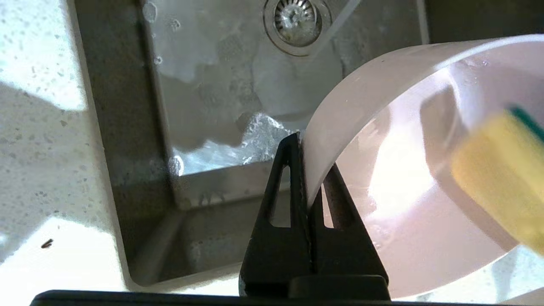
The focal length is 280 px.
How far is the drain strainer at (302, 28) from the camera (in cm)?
48.8
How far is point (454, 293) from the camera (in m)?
0.274
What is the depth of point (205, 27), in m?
0.423
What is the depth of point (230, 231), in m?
0.314
